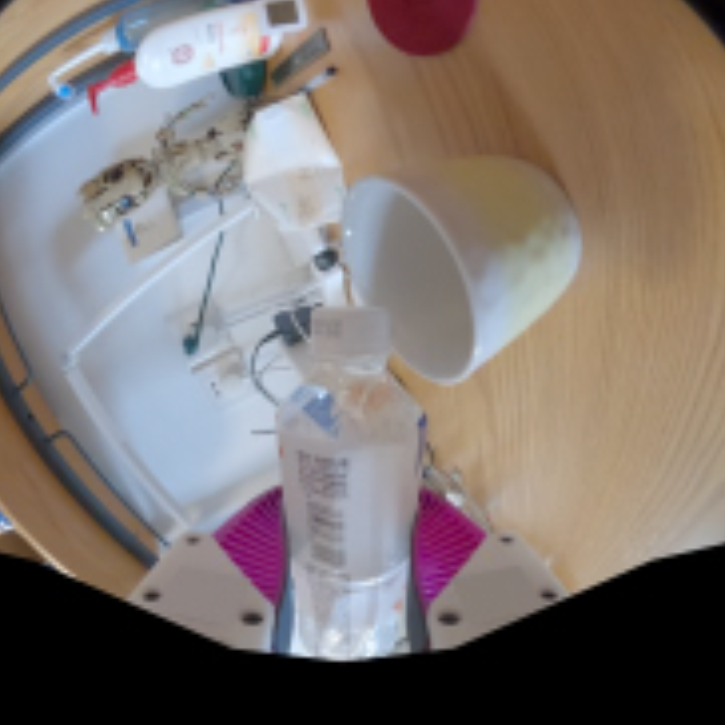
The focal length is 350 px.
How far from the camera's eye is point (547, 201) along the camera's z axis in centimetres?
11.8

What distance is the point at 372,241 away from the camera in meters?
0.161

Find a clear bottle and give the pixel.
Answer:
(344, 491)

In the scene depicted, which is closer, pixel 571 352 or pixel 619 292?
pixel 619 292

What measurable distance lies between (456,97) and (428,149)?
0.047 m

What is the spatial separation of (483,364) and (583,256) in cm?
13.2

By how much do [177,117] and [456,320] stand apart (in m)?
0.357

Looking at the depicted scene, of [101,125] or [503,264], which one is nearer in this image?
[503,264]

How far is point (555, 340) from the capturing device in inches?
6.99

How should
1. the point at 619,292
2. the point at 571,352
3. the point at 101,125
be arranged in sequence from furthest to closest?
1. the point at 101,125
2. the point at 571,352
3. the point at 619,292

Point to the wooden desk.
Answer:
(635, 141)

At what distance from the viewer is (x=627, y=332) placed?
129 millimetres

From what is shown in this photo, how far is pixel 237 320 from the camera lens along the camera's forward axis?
0.501 meters

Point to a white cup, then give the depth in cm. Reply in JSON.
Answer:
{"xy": [480, 268], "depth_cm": 10.0}

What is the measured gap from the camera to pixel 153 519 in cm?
53.8

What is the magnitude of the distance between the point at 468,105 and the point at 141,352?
1.684 ft

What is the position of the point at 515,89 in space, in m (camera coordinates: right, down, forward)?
(0.072, -0.122, 0.108)

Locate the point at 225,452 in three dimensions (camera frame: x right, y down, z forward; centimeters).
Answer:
(-23.9, 16.0, 56.4)

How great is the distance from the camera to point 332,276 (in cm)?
39.4

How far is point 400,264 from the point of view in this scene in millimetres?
172
